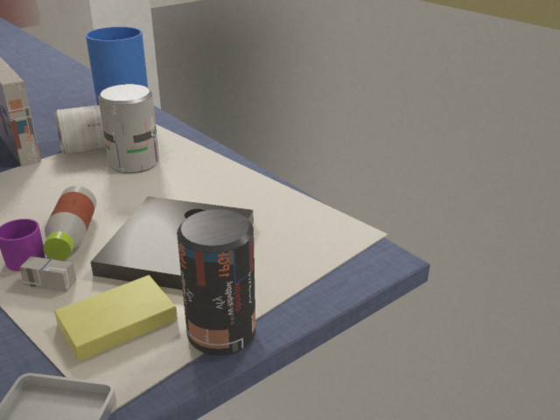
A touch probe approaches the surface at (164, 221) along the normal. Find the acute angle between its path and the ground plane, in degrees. ~90 degrees.
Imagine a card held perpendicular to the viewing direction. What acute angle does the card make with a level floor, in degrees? ~59 degrees.
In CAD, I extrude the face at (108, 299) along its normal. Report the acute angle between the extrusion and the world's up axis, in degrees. ~0 degrees.
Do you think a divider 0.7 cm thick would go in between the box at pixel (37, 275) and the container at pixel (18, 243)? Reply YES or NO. YES.
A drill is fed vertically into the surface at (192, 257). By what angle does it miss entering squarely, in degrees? ~90 degrees.
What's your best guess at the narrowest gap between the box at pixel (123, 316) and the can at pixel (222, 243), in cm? ~1.6 cm.
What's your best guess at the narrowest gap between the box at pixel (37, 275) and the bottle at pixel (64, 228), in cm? ~1.7 cm.
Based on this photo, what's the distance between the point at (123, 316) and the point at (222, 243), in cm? ~14.9 cm.
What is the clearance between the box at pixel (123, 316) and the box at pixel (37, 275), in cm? ~4.3 cm.
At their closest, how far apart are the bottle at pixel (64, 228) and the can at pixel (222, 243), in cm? ~17.3 cm.
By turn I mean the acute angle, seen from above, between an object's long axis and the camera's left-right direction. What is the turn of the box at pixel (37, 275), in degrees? ~12 degrees.
